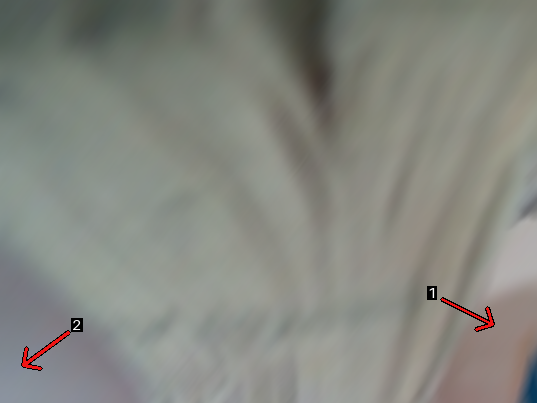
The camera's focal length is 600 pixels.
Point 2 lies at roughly two hundred seventy-seven millimetres from the camera.
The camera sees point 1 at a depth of six hundred forty-nine millimetres.
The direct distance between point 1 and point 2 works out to five hundred twenty-three millimetres.
